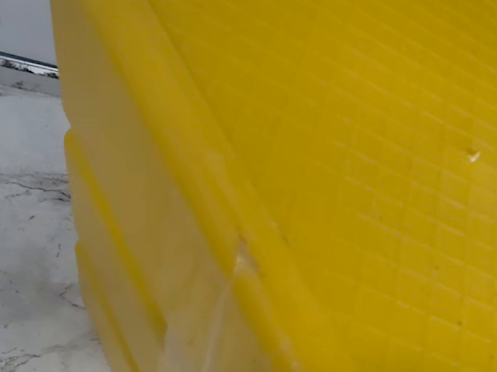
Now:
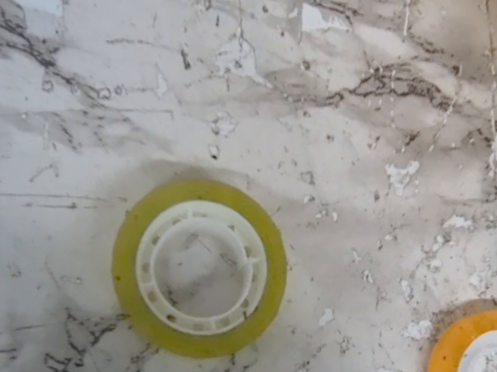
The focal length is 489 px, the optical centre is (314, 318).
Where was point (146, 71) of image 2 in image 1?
out of view
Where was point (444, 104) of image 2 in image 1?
out of view
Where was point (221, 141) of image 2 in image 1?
out of view
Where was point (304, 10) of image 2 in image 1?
out of view
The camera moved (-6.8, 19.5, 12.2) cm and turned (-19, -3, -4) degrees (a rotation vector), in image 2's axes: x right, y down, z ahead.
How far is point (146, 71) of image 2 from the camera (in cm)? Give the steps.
Match in image 1: out of view, so can't triangulate
Depth by eye ≈ 15.6 cm
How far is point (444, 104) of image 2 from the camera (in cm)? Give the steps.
Match in image 1: out of view, so can't triangulate
Depth by eye ≈ 19.2 cm
